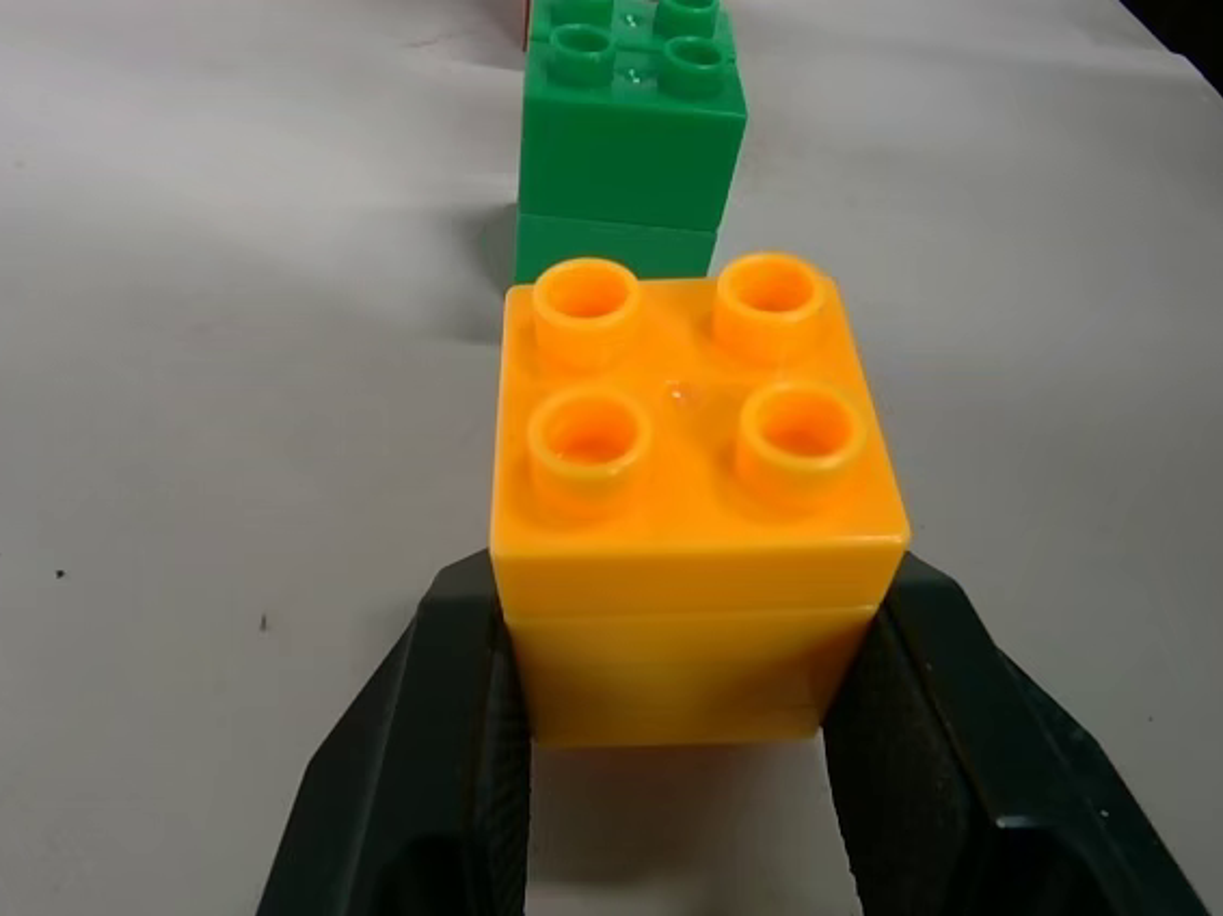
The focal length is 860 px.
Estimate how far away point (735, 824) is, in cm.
8.5
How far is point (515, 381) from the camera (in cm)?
7.9
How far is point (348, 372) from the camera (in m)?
0.13
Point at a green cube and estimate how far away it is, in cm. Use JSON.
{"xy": [629, 130], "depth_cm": 11.5}
